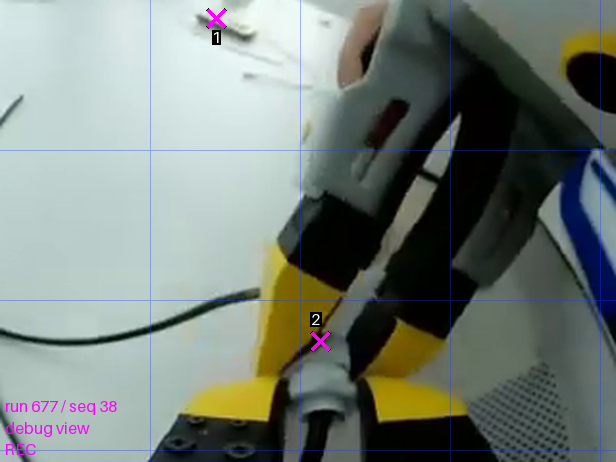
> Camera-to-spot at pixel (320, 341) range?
5 inches
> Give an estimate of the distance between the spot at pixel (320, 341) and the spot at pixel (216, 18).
41 inches
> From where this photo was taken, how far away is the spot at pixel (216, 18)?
37 inches
